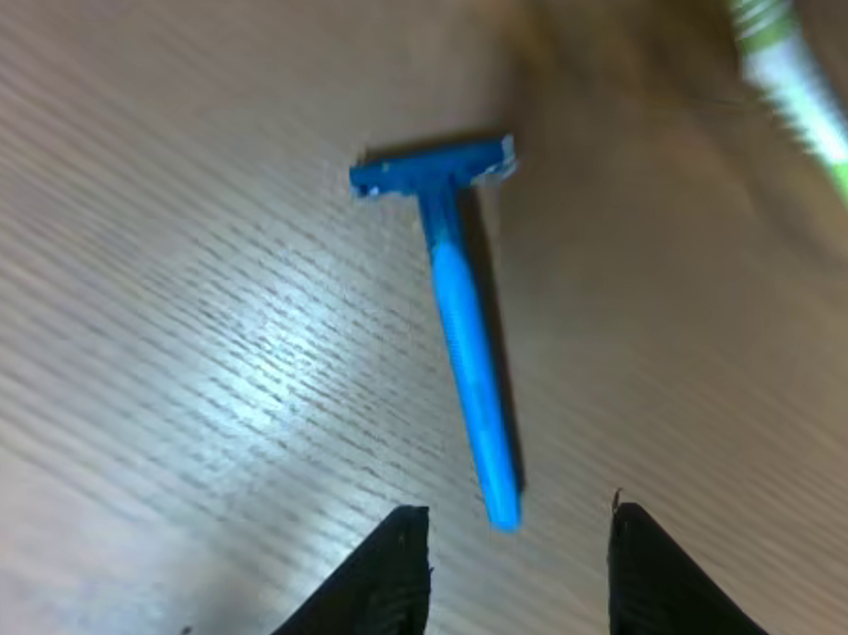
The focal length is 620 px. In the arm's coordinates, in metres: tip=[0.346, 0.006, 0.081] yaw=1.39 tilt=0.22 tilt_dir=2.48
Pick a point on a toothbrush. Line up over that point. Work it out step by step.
Toothbrush: at (784, 74)
Spot straight below the gripper: (471, 366)
Error right in the image ≈ 0.084 m
Error up in the image ≈ 0.078 m
Image right, in the arm's axes = (cos(yaw), sin(yaw)) = (cos(1.39), sin(1.39)) = (0.180, 0.984)
Image up, in the arm's axes = (-sin(yaw), cos(yaw)) = (-0.984, 0.180)
Move = error right × image right + error up × image up = 0.084 × (0.180, 0.984) + 0.078 × (-0.984, 0.180) = (-0.062, 0.097) m
New position = tip + move = (0.346, 0.006) + (-0.062, 0.097) = (0.284, 0.103) m
Length of the move = √((-0.062)² + 0.097²) = 0.115 m
Lined up before the move (within 0.02 m)? 0.115 ≥ 0.02, so no
